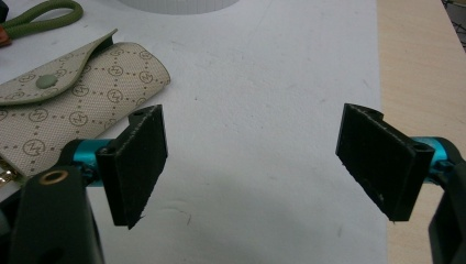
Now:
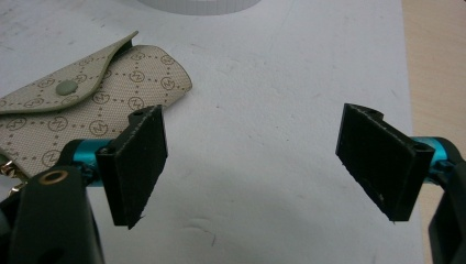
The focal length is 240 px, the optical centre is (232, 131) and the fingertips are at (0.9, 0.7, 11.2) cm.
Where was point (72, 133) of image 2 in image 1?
[52, 124]
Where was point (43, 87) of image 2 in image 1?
[24, 82]
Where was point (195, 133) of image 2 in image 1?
[173, 123]
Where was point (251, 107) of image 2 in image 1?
[227, 98]
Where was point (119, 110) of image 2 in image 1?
[98, 102]
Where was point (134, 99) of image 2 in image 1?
[113, 92]
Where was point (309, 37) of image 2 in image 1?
[286, 33]
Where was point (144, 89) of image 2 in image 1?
[123, 82]
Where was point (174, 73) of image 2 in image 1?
[152, 67]
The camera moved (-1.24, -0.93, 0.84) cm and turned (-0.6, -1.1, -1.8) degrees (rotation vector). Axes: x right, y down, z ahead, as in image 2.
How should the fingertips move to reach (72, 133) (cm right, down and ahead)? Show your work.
In image 1: (52, 124)
Lens distortion: small
Without the rotation = (52, 124) rotated by (0.6, 1.1, 1.8) degrees = (59, 116)
Parallax in y = 116 - 133 = -17 px
Pixels from centre = 116 - 131 = -15 px
Depth = (focal length * move down - pixels from centre * move ahead) / parallax = (240 * (-0.93) - (-15) * 0.84) / (-17) = (-223.2 - (-12.6)) / (-17) = -210.6 / (-17) = 12.4 cm
Right of the camera = (x - centre x) * depth / focal length = (72 - 232) * 12.4 / 240 = -8.3 cm
Down from the camera = (y - centre y) * depth / focal length = (133 - 131) * 12.4 / 240 = 0.1 cm
From the fingertips = (right, down, depth) - fingertips = (-8.3, 0.1, 12.4) - (0.9, 0.7, 11.2) = (-9.2, -0.6, 1.2) cm
Would closing now pinch that exact spot? no
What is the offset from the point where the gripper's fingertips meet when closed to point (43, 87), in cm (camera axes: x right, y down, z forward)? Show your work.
In image 1: (24, 82)
Lens distortion: small
Without the rotation = (24, 82) rotated by (0.6, 1.1, 1.8) degrees = (33, 74)
Parallax in y = 74 - 87 = -13 px
Pixels from centre = 74 - 131 = -57 px
Depth = (focal length * move down - pixels from centre * move ahead) / parallax = (240 * (-0.93) - (-57) * 0.84) / (-13) = (-223.2 - (-47.88)) / (-13) = -175.32 / (-13) = 13.5 cm
Right of the camera: about -10.8 cm
Down from the camera: about -2.5 cm
From the fingertips = (right, down, depth) - fingertips = (-10.8, -2.5, 13.5) - (0.9, 0.7, 11.2) = (-11.7, -3.2, 2.3) cm
Would closing now pinch that exact spot? no
